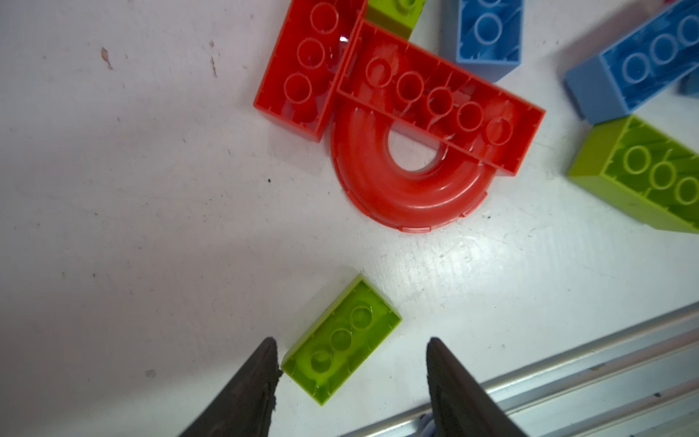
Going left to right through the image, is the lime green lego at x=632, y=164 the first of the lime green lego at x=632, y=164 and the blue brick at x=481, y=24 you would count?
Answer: no
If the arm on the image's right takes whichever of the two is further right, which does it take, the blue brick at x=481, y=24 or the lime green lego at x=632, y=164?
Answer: the lime green lego
